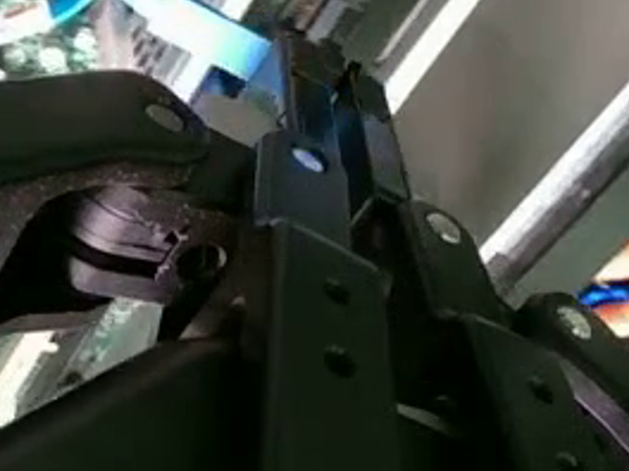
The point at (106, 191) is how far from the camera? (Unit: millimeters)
106 mm
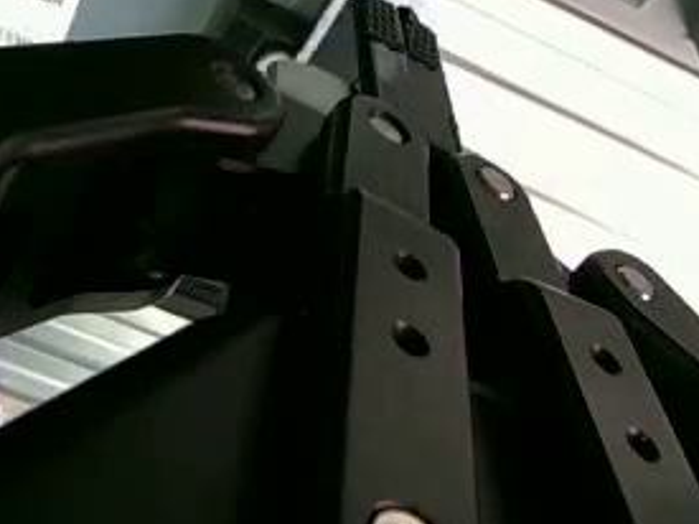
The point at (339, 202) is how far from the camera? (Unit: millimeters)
103 mm
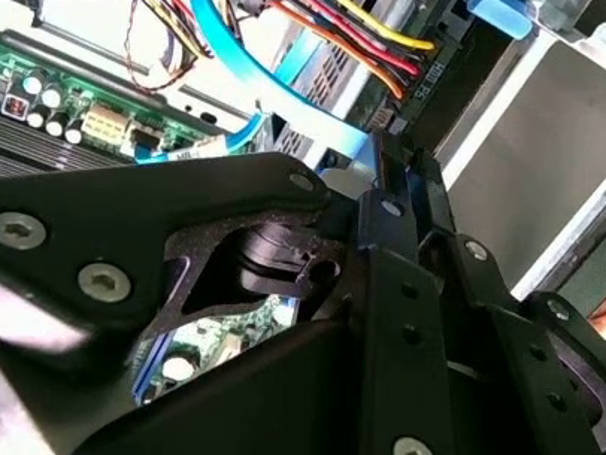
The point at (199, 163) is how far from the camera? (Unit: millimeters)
104 mm
